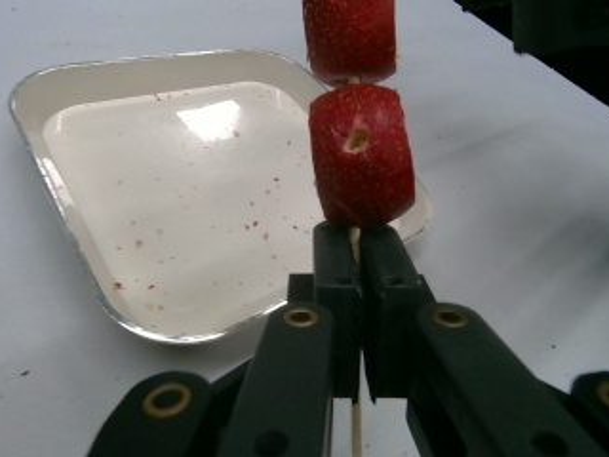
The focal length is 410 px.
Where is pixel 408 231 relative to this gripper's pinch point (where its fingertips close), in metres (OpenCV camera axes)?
(0.038, -0.006, 0.081)

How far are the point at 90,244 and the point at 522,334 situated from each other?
0.184 m

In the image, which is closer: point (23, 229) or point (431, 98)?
point (23, 229)

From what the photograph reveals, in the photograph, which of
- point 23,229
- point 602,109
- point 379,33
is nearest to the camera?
point 379,33

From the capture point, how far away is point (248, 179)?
0.195 meters

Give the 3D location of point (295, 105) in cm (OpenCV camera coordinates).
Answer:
(-0.5, -7.3, 24.6)

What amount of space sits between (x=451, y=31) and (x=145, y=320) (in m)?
0.412

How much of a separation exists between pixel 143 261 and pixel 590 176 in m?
0.309

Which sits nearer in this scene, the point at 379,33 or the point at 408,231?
the point at 379,33

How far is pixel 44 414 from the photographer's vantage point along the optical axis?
11.8 cm

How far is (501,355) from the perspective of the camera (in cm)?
6.0

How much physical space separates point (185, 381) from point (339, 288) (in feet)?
0.101

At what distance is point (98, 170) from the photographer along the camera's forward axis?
6.92 inches

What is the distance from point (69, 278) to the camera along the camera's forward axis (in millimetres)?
145

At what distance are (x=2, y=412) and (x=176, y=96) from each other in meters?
0.162

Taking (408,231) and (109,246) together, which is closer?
(109,246)

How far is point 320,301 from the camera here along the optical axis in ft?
0.252

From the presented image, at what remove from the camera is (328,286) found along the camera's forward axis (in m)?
0.076

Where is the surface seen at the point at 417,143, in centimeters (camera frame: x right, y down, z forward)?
(7.2, -5.4, 26.2)

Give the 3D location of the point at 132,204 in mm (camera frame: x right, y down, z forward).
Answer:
(-70, -10, 169)

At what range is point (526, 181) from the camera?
268 mm

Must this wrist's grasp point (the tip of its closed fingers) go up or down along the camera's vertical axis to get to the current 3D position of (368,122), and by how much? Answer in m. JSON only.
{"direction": "up", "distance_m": 0.029}

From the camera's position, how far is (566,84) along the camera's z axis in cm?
40.7

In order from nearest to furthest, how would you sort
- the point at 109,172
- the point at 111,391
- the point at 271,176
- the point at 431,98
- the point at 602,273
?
1. the point at 111,391
2. the point at 109,172
3. the point at 271,176
4. the point at 602,273
5. the point at 431,98

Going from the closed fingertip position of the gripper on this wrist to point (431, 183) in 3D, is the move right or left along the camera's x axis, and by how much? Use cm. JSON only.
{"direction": "right", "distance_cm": 6.3}

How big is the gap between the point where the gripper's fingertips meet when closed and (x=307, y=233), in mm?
72

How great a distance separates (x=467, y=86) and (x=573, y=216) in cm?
14.1
